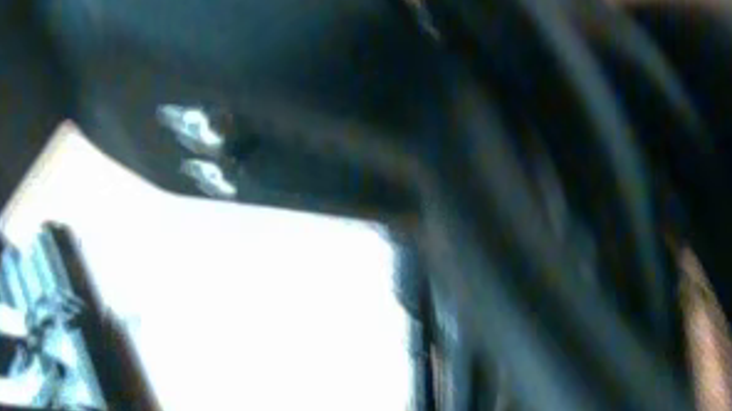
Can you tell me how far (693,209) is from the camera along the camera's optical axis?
9.0 cm

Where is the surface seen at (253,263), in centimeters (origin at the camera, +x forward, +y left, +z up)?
(41.8, 6.0, -3.1)

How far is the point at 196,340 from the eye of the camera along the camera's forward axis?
433 millimetres

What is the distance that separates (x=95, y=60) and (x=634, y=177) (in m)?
0.058

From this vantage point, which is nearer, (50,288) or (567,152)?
(567,152)

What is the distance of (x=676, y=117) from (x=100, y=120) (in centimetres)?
6.6

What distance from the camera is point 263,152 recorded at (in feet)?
0.384

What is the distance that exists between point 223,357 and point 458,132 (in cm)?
35.1

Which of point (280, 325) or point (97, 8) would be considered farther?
point (280, 325)

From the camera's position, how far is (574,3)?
9.0cm

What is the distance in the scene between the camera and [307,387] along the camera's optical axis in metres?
0.370

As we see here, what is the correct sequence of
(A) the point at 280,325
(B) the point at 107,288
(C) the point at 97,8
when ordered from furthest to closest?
(B) the point at 107,288 → (A) the point at 280,325 → (C) the point at 97,8

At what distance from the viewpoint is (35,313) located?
507 mm

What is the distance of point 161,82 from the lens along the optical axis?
8.3cm

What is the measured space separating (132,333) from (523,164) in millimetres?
428

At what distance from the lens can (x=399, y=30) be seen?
0.285 ft

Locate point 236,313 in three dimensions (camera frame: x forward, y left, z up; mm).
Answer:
(417, 69, -57)

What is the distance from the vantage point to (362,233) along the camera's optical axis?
0.372 meters

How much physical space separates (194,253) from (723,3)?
0.290m

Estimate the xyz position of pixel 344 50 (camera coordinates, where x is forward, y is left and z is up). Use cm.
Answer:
(8.5, 0.2, 1.6)

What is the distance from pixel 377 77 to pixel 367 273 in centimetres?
28.3

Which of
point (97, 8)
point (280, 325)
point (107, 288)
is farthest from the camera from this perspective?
point (107, 288)
